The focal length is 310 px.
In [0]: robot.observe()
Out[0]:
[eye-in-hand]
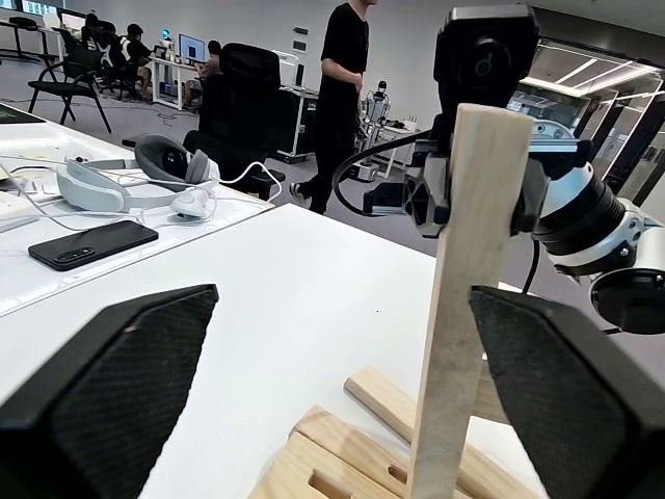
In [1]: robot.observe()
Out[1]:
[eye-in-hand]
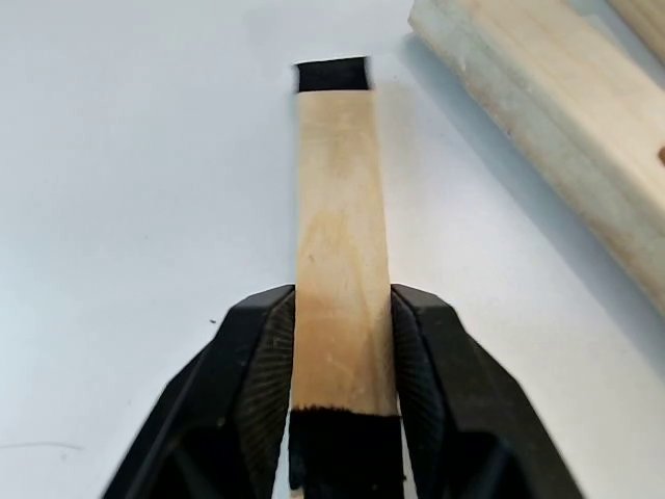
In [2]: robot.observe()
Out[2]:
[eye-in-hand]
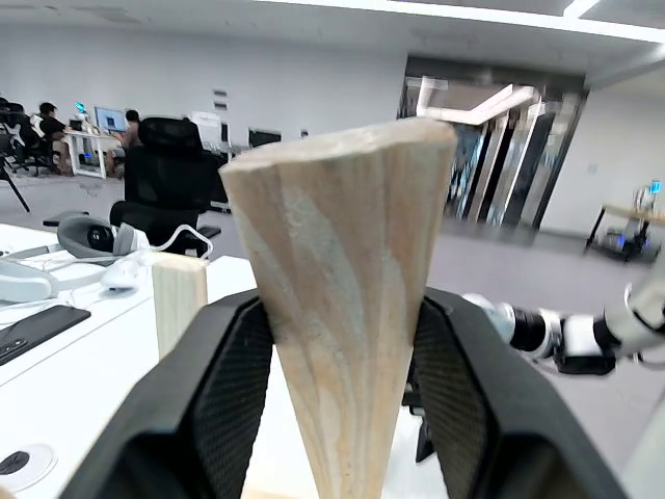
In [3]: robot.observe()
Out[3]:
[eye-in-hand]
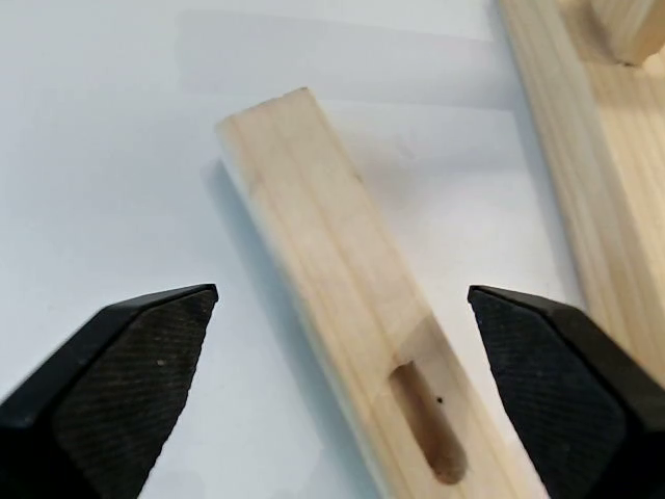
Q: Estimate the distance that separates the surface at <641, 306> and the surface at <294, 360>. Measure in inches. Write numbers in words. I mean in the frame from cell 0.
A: Thirteen inches.
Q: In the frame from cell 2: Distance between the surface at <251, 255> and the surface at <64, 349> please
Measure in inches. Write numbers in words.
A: Twenty-three inches.
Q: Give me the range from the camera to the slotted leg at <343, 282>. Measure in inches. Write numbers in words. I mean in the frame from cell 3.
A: Four inches.
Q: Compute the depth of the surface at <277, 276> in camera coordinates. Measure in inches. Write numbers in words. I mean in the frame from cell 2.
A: Three inches.
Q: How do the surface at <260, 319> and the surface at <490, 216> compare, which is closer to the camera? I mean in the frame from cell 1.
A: The surface at <260, 319>.
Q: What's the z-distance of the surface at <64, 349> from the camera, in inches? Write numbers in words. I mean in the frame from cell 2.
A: Nineteen inches.
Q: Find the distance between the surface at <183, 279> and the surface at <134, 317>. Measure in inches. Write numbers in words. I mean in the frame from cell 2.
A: Seventeen inches.
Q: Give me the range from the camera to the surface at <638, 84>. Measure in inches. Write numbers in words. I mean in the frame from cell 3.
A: Seven inches.
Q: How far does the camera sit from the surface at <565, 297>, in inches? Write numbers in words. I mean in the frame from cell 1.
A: Four inches.
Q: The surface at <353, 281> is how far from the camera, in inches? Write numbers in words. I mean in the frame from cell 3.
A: Four inches.
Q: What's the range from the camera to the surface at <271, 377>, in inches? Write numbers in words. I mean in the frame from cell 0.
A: Fourteen inches.
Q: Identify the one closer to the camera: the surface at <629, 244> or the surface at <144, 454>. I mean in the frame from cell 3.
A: The surface at <144, 454>.
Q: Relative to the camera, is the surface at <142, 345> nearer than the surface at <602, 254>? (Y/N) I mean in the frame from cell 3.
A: Y.
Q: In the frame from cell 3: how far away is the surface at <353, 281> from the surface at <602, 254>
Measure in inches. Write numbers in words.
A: Five inches.
